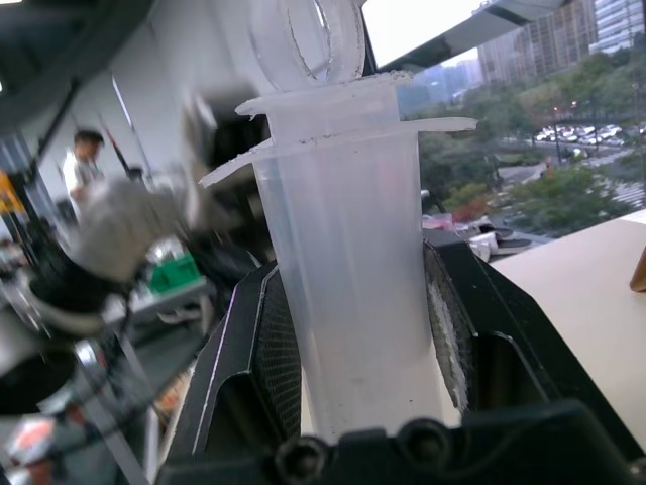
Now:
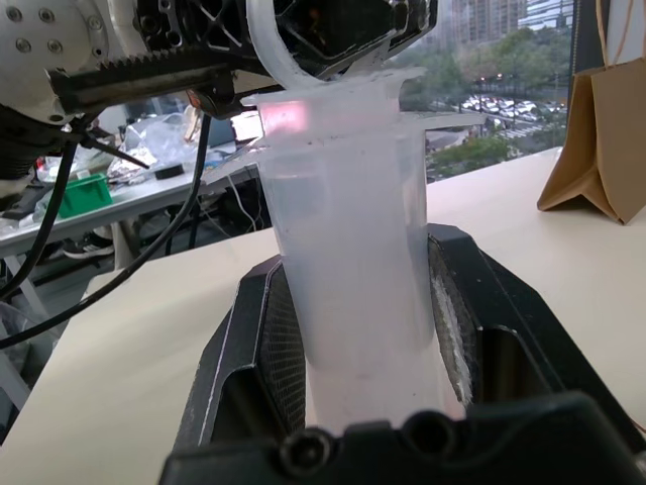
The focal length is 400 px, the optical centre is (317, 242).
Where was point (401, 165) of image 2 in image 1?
moved
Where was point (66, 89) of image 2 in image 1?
moved
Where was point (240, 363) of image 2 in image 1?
on the gripper
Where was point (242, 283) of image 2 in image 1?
on the gripper
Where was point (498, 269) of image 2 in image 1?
on the gripper
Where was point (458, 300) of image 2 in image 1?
on the gripper
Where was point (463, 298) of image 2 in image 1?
on the gripper
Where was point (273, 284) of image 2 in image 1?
on the gripper
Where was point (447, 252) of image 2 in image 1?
on the gripper
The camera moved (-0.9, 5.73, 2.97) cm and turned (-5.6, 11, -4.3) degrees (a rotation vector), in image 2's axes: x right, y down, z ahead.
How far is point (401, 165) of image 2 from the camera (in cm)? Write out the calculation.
Match in image 1: it moved, so can't triangulate
Estimated depth ≈ 8.0 cm
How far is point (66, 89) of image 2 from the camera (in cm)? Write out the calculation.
Match in image 1: it moved, so can't triangulate
Estimated depth ≈ 9.3 cm
